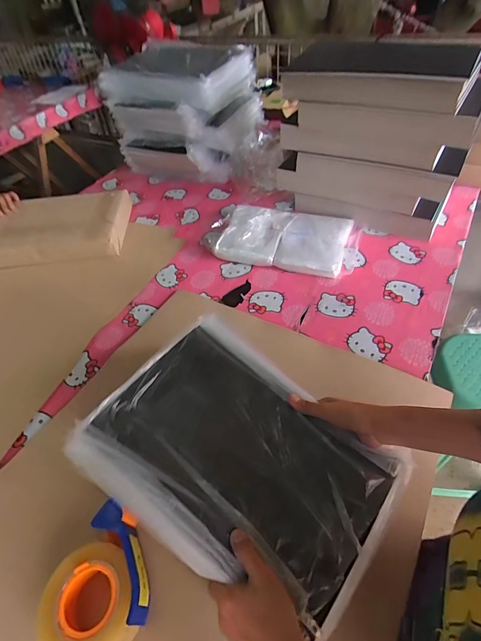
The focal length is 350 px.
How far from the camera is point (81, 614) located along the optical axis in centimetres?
44.0

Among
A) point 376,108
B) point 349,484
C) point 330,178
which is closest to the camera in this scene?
point 349,484

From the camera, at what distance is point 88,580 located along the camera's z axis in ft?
1.49

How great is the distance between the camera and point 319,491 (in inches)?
17.88

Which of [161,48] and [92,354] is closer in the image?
[92,354]

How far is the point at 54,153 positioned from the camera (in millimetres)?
2277

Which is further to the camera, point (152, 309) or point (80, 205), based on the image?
point (80, 205)

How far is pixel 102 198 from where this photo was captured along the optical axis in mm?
1038

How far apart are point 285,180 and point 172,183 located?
1.426 feet

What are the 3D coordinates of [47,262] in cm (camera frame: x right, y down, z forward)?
(-53.8, -16.3, 98.6)

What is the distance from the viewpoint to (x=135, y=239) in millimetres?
1017

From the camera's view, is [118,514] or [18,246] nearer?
[118,514]

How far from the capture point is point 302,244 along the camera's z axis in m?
0.90

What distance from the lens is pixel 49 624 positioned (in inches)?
16.57

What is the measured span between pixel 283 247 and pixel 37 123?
1.99 metres

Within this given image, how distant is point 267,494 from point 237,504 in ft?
0.13

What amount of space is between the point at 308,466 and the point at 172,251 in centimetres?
71.1

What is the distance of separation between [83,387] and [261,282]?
463 millimetres

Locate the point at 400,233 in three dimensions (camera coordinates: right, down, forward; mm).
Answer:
(438, -238, 963)

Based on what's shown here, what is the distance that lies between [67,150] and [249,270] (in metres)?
2.07

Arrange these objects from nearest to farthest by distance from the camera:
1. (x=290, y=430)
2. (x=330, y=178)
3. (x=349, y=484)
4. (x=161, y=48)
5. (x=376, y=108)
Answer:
(x=349, y=484) < (x=290, y=430) < (x=376, y=108) < (x=330, y=178) < (x=161, y=48)

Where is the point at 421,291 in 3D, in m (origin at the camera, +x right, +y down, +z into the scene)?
(0.421, -0.068, 0.821)

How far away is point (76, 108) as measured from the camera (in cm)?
226.0
